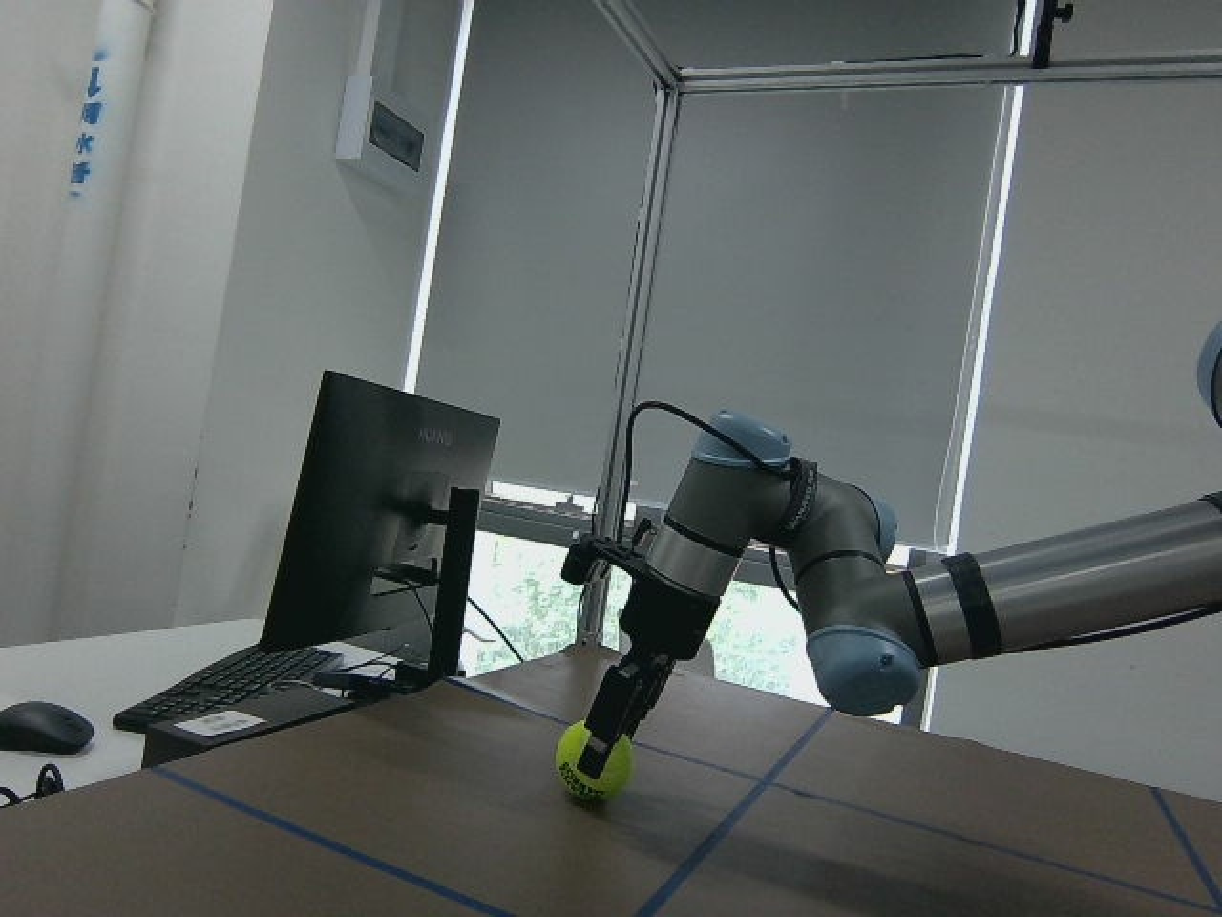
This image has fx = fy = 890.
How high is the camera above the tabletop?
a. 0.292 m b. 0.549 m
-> a. 0.292 m
